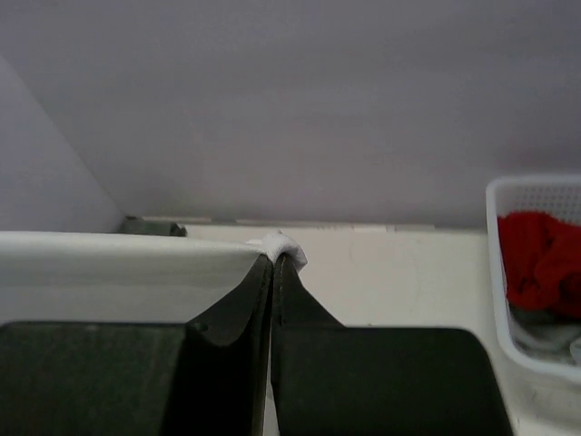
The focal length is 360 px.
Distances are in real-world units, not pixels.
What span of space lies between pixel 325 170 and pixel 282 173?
0.095 metres

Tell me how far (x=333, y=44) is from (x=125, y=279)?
0.504m

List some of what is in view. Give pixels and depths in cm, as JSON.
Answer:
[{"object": "basket", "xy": [536, 195], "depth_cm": 59.6}]

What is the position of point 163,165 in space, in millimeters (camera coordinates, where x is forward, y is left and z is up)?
(852, 305, 139)

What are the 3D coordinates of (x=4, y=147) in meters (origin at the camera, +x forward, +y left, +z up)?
(0.760, 0.620, 0.164)

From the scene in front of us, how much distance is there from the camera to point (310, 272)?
2.296 ft

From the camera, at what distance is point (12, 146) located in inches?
30.49

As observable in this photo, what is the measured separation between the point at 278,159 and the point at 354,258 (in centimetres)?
25.5

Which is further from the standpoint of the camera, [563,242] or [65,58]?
[65,58]

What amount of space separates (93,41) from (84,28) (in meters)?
0.023

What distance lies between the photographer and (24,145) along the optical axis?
79.8 cm

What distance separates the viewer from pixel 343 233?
75.4cm

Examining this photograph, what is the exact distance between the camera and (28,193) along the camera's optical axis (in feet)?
2.650

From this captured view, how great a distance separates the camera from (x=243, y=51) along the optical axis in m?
0.596

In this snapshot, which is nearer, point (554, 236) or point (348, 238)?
point (554, 236)

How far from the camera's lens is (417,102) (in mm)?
572

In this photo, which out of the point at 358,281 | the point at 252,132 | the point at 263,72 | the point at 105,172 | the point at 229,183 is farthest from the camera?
the point at 105,172

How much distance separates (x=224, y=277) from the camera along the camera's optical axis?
167mm
